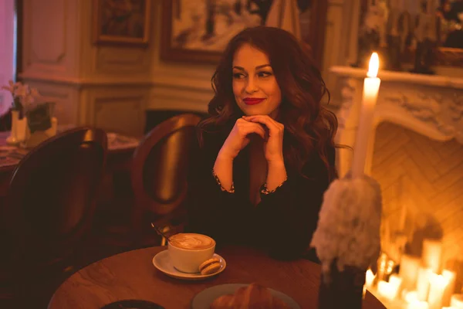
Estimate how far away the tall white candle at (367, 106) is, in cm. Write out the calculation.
Edge pixels: (375, 52), (357, 175)
Physical span ≈ 17.0 cm
Apparent span = √((375 − 357)² + (175 − 52)²) = 124 px
Focal length ≈ 500 px
Distance from the camera = focal length × physical span ÷ apparent span = 500 × 17.0 ÷ 124 = 68.5 cm
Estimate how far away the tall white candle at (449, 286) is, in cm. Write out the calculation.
Edge pixels: (447, 269), (447, 306)
Physical span ≈ 19.0 cm
Apparent span = 306 − 269 = 37 px
Distance from the camera = focal length × physical span ÷ apparent span = 500 × 19.0 ÷ 37 = 256.8 cm
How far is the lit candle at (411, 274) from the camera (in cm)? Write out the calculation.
Edge pixels: (412, 255), (405, 289)
Physical span ≈ 19.1 cm
Apparent span = √((412 − 405)² + (289 − 255)²) = 35 px
Distance from the camera = focal length × physical span ÷ apparent span = 500 × 19.1 ÷ 35 = 272.9 cm
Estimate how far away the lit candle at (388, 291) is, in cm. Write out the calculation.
Edge pixels: (377, 285), (397, 295)
Physical span ≈ 12.1 cm
Apparent span = √((397 − 377)² + (295 − 285)²) = 22 px
Distance from the camera = focal length × physical span ÷ apparent span = 500 × 12.1 ÷ 22 = 275.0 cm
